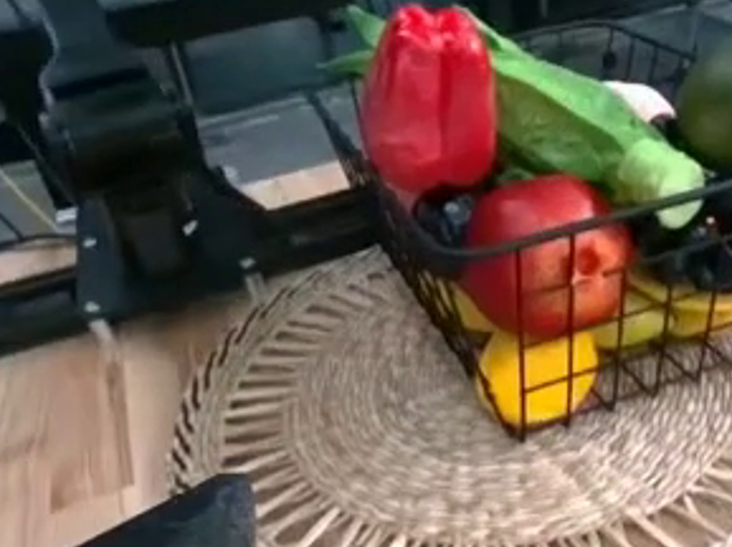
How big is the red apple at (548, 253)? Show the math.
Real span ≈ 7.7 cm
Edge pixels: (534, 343), (561, 176)
Apparent span = √((561 - 534)² + (343 - 176)²) = 169 px
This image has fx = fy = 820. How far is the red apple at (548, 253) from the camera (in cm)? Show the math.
Depth = focal length × real span / apparent span = 820 × 7.7 / 169 = 37.4 cm
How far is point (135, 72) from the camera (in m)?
0.509
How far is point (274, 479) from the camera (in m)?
0.417
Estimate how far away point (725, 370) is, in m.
0.445
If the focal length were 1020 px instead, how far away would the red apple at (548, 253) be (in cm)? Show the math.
Depth = focal length × real span / apparent span = 1020 × 7.7 / 169 = 46.5 cm
